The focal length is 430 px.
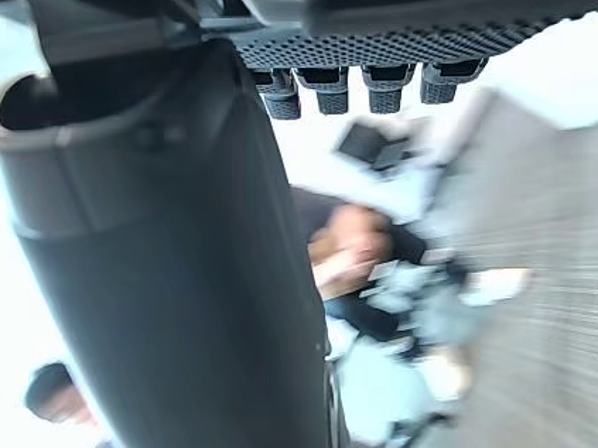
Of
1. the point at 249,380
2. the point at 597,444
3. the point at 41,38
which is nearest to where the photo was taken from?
the point at 41,38

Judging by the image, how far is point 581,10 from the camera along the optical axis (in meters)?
0.054

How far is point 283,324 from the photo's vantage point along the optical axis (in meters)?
0.080

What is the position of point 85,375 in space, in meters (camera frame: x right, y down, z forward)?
(-0.036, 0.026, 0.081)

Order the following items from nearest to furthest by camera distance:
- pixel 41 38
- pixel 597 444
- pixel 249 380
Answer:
1. pixel 41 38
2. pixel 249 380
3. pixel 597 444

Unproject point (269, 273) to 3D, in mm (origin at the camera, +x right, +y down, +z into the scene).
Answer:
(-5, 9, 77)

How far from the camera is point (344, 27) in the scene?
0.205 feet

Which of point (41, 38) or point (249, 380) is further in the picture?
point (249, 380)

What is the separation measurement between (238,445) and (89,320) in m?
0.037

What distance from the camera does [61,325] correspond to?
0.248ft

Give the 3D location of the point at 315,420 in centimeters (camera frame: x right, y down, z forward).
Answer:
(0.4, 4.0, 9.3)

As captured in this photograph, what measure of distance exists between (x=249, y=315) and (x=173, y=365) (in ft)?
0.048

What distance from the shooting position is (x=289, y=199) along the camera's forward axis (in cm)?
8.7

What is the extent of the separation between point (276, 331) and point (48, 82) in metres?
0.052

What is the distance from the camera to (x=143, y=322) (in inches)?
2.80

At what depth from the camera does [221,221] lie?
0.070 metres

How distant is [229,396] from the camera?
7.9 cm

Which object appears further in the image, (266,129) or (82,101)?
(266,129)

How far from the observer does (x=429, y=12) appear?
5.8cm

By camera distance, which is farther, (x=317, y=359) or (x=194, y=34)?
(x=317, y=359)

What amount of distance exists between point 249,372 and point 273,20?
0.058 m
